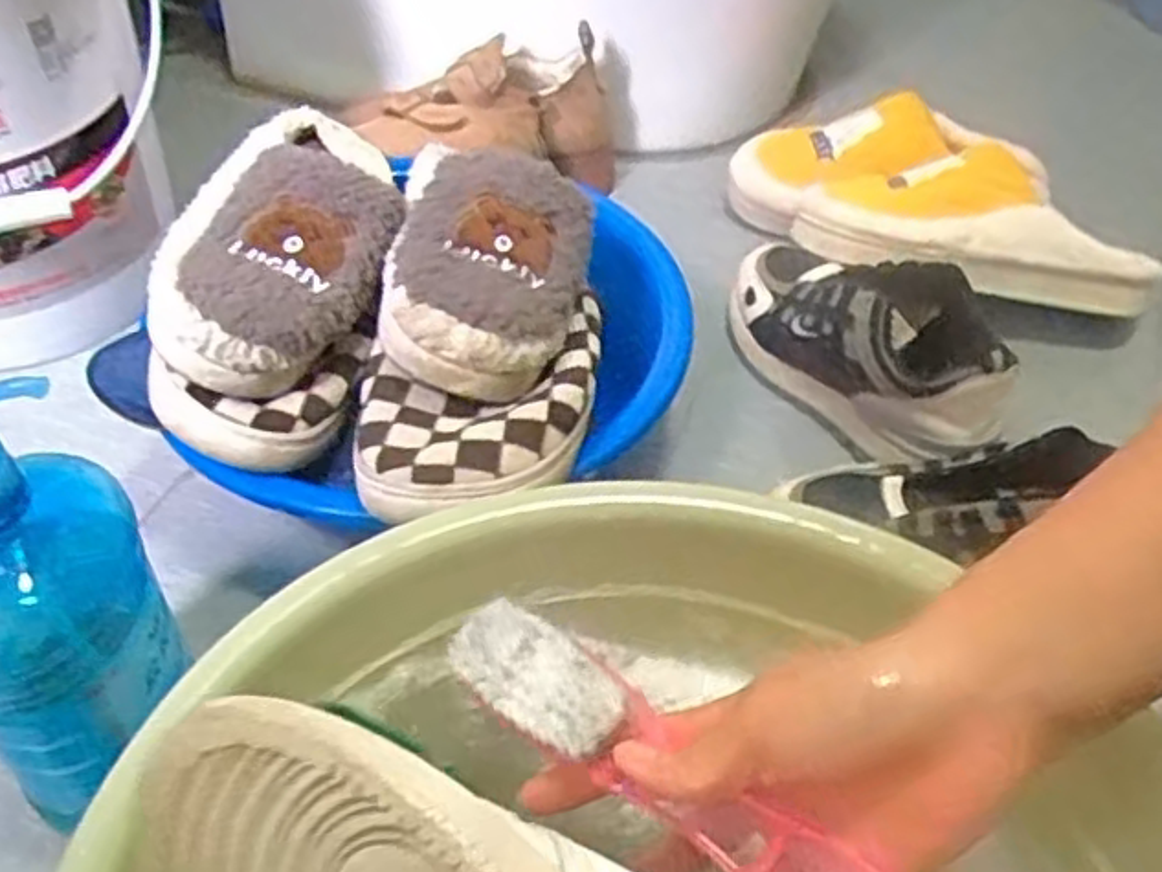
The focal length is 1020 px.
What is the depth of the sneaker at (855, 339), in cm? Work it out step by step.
Edge pixels: (738, 352), (1012, 352)
Actual size parallel to the image plane ≈ 18.8 cm
Size in pixels = 1012 - 738 = 274 px
Distance = focal length · actual size / size in pixels = 1020 · 18.8 / 274 = 70.0 cm
